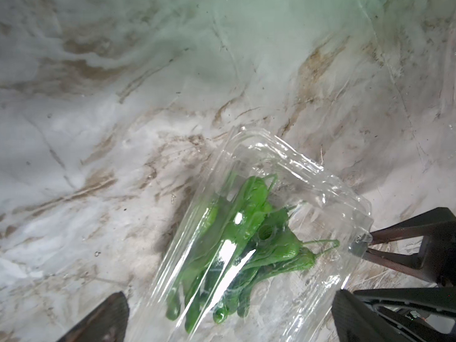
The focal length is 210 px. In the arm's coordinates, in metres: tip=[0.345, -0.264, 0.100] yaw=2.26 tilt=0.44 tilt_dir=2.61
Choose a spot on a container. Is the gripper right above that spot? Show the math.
Container: pixel (289, 299)
Spot straight below the gripper: (189, 216)
Offset right in the picture: about 0.113 m
Offset up in the picture: about -0.128 m
Picture right, in the arm's axes = (cos(yaw), sin(yaw)) = (cos(2.26), sin(2.26)) = (-0.636, 0.772)
Picture up, in the arm's axes = (-sin(yaw), cos(yaw)) = (-0.772, -0.636)
Move = offset right * picture right + offset up * picture up = 0.113 * (-0.636, 0.772) + (-0.128) * (-0.772, -0.636) = (0.027, 0.169) m
Target = tip + move = (0.345, -0.264) + (0.027, 0.169) = (0.372, -0.095) m
Distance to move = sqrt(0.027^2 + 0.169^2) = 0.171 m
Lined up (within 0.02 m)? 0.171 >= 0.02, so no
